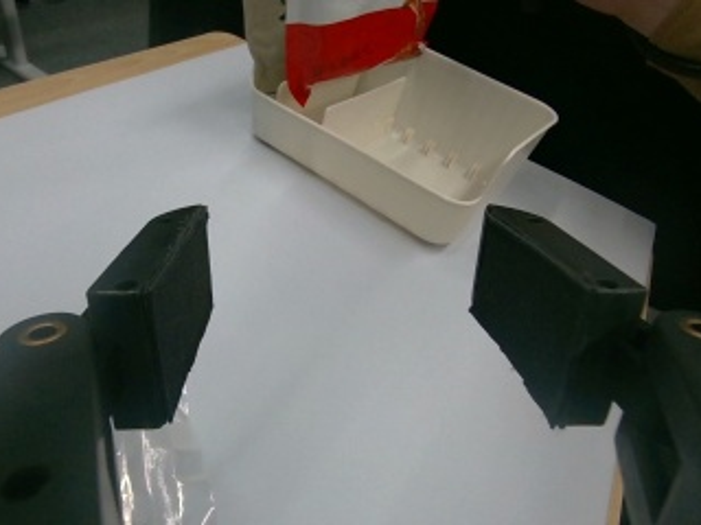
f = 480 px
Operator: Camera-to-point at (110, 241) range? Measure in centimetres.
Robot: 30.6
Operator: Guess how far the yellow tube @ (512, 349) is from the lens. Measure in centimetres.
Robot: yellow tube not visible
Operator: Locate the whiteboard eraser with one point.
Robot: no whiteboard eraser in this image
